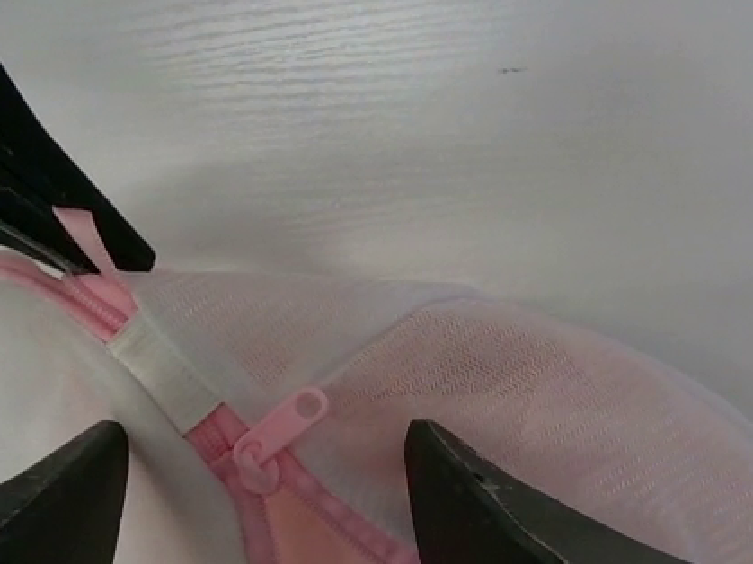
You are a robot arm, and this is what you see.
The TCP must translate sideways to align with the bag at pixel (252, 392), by 0.2 centimetres to the left.
